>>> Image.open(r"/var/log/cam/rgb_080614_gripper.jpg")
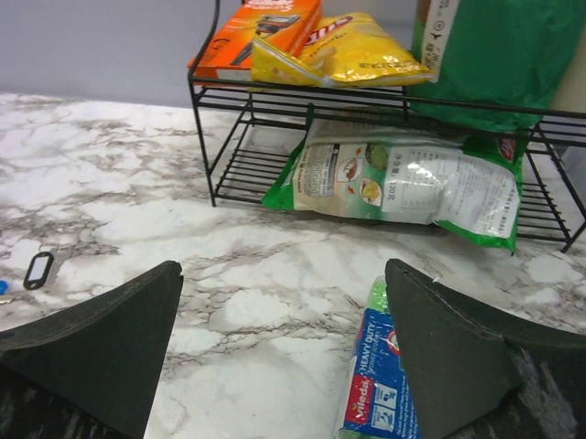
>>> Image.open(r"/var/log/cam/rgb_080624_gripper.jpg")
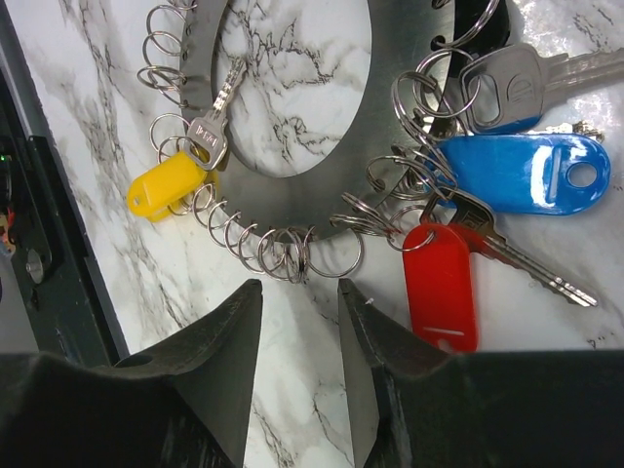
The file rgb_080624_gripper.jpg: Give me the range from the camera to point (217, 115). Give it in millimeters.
176 millimeters
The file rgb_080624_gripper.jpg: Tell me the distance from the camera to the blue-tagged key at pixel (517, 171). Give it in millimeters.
106 millimeters
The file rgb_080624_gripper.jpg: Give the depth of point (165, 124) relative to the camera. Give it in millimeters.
209 millimeters
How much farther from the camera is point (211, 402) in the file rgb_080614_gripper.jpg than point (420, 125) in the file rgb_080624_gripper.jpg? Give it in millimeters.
181 millimeters
